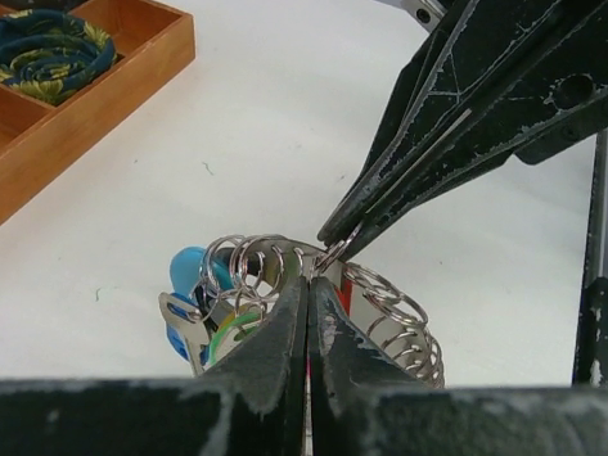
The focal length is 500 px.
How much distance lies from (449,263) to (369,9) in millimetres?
381

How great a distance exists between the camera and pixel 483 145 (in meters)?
0.13

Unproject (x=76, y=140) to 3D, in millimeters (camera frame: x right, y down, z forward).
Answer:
(-177, -68, 392)

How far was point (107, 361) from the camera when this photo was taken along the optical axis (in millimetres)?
303

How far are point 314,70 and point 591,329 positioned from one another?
1.143ft

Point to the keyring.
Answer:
[392, 315]

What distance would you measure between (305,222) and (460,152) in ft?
0.85

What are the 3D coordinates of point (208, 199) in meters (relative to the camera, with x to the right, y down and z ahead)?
(-0.074, -0.022, 0.393)

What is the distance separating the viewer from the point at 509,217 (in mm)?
416

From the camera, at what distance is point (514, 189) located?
43.8cm

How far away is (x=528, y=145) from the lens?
6.86 inches

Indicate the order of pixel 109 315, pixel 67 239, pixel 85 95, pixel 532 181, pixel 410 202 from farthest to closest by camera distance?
pixel 532 181
pixel 85 95
pixel 67 239
pixel 109 315
pixel 410 202

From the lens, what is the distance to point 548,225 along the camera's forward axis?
0.42m

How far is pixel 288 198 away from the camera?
401mm

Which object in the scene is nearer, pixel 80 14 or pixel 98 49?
pixel 98 49

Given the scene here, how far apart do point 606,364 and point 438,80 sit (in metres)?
0.30

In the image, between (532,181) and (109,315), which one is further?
(532,181)

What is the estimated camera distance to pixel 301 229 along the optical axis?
0.38m
